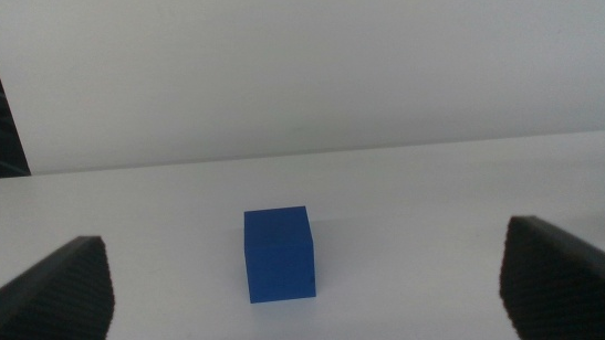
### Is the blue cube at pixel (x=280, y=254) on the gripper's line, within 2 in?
no

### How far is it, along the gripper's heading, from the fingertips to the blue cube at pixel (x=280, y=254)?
20.2 cm

